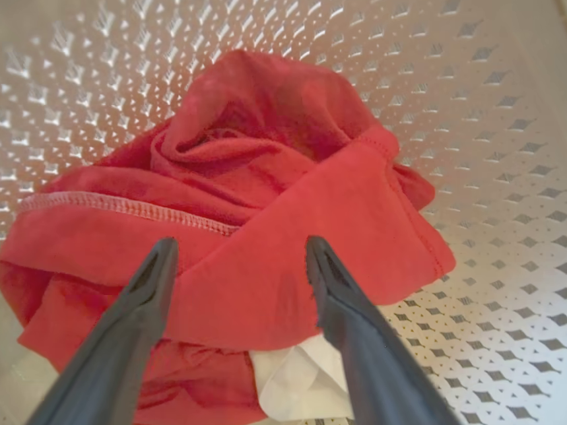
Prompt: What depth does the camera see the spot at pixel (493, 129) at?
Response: 17.1 cm.

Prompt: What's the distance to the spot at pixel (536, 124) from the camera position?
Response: 15.7 cm.

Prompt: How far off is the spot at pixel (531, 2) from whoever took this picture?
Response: 12.9 cm.

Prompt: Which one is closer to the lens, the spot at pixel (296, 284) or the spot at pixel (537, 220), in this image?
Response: The spot at pixel (296, 284).

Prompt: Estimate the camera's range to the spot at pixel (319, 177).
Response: 14.8 cm.

